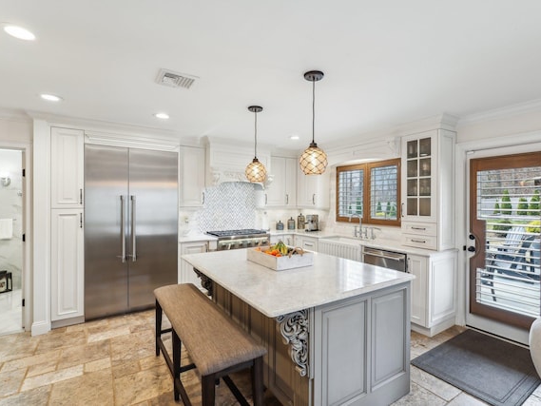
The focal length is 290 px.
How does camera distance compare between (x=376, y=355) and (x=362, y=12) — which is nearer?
(x=362, y=12)

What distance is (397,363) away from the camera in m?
2.18

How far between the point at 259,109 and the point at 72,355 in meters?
3.07

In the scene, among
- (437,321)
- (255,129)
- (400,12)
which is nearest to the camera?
(400,12)

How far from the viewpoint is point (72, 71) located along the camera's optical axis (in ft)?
7.57

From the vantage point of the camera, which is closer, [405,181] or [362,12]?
[362,12]

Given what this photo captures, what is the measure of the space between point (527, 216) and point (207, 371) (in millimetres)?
3310

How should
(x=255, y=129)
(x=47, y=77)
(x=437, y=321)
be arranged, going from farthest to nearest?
(x=255, y=129)
(x=437, y=321)
(x=47, y=77)

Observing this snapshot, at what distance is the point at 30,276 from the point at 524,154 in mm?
5582

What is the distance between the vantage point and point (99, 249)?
3.74 metres

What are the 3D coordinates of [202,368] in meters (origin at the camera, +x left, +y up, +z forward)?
(0.35, -0.87, 1.56)

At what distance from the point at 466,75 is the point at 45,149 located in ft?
14.1

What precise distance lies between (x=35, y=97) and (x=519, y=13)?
12.5 feet

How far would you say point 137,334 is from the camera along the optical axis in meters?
3.37

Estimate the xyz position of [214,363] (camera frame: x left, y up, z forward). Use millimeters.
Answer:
(297, -861, 1577)

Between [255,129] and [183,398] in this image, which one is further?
[255,129]

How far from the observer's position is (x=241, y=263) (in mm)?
2661

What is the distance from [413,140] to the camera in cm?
355

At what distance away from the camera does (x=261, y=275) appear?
2.24 meters

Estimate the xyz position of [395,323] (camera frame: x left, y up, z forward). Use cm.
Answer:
(-94, -91, 215)

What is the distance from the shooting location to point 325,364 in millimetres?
1816

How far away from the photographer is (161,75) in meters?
2.32

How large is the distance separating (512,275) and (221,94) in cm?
353
